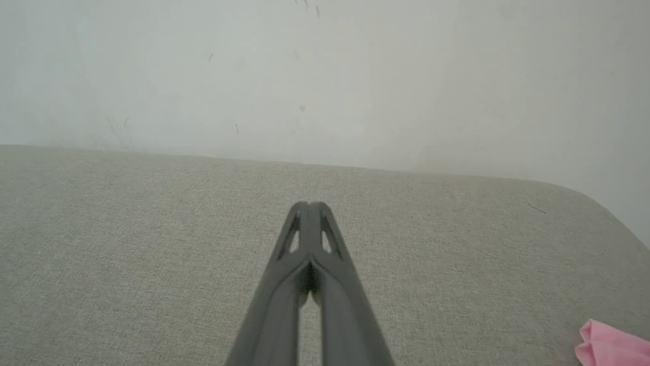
Find which of point (503,112) and point (625,262) lies farther from the camera. point (503,112)
Check whether the distance from the camera to point (493,315) exceeds 0.35 meters. no
Tell me the distance from the viewpoint to point (434,124). I need it in m. Digits only. 0.541
Taking 0.5 meters as the threshold, is point (199,364) beyond it from the camera? no
i need the depth for point (226,163)
I need it in m. Digits only. 0.457
